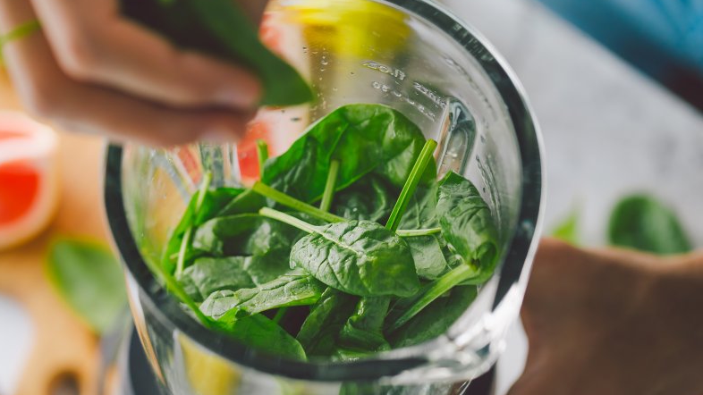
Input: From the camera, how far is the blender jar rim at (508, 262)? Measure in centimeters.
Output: ~37.3 centimeters
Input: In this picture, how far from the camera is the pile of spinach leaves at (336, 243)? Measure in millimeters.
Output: ~376 millimeters
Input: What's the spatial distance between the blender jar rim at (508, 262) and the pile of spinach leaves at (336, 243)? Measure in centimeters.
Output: ~5.3 centimeters
